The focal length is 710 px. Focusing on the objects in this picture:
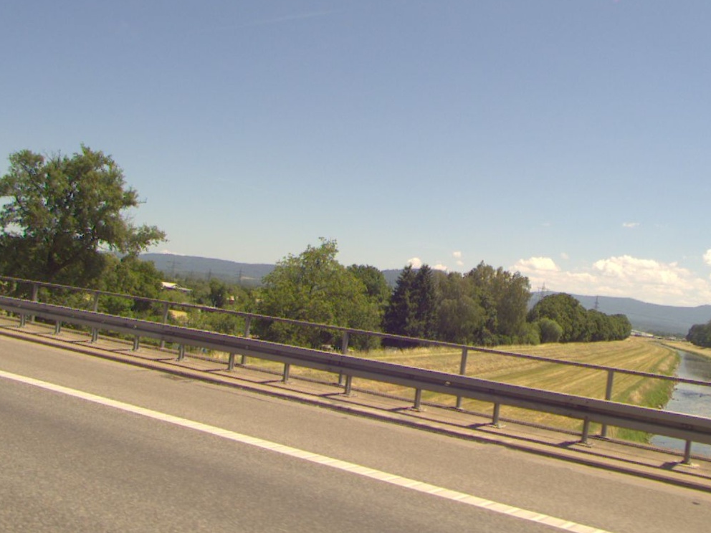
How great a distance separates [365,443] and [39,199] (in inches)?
2489

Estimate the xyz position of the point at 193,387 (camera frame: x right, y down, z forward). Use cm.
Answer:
(-255, 187, 1135)

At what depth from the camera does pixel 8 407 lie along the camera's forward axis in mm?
8041

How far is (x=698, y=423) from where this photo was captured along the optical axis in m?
8.17

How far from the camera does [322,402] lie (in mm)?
10807

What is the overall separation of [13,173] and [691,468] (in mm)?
64396

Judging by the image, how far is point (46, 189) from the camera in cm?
5960

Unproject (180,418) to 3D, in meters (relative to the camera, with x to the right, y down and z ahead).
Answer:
(-2.11, 1.78, 8.65)

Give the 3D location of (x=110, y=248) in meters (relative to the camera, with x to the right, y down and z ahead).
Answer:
(-22.01, -1.40, 66.20)

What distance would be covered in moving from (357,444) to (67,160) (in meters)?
59.0

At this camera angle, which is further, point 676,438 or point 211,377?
point 211,377

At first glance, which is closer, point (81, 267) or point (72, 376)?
point (72, 376)

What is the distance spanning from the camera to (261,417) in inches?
368

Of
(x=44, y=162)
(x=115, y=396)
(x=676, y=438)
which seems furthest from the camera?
(x=44, y=162)

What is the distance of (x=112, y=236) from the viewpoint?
60423 millimetres

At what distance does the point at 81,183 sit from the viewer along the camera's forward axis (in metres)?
62.8

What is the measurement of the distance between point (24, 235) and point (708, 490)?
6135 cm

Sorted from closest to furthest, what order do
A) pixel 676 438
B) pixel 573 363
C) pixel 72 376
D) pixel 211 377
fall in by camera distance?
1. pixel 676 438
2. pixel 573 363
3. pixel 72 376
4. pixel 211 377

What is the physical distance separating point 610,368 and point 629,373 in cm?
28

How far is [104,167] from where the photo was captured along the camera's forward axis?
2447 inches

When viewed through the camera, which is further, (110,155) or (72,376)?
(110,155)

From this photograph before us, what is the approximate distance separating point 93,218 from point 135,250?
628 cm

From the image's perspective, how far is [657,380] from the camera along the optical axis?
31.4 ft
